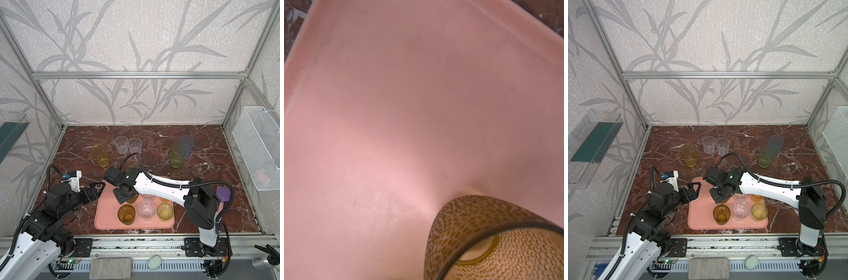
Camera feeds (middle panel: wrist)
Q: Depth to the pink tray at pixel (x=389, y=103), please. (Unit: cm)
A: 17.6
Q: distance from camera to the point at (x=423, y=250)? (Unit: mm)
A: 178
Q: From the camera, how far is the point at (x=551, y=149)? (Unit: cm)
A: 16.7
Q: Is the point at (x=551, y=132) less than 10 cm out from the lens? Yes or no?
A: No
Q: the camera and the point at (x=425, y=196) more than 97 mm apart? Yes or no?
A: Yes
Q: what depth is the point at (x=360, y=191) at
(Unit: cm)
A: 18.1
